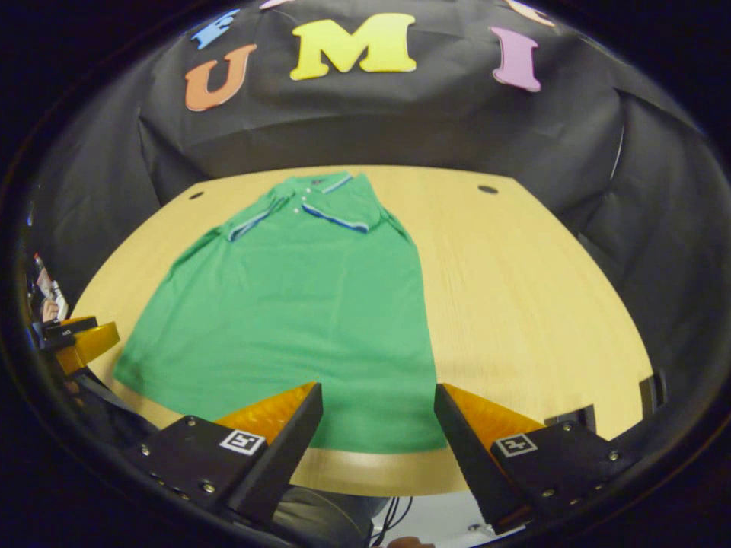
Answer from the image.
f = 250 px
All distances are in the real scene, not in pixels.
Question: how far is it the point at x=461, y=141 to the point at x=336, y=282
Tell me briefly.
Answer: About 617 mm apart.

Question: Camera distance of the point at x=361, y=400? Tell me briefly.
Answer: It's roughly 187 mm from the lens.

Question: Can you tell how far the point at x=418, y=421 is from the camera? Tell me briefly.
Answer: The depth is 169 mm.

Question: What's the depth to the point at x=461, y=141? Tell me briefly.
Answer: Depth: 583 mm.

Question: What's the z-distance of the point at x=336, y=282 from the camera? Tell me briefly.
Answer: Depth: 302 mm.

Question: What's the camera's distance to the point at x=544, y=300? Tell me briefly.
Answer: It's roughly 262 mm from the lens.

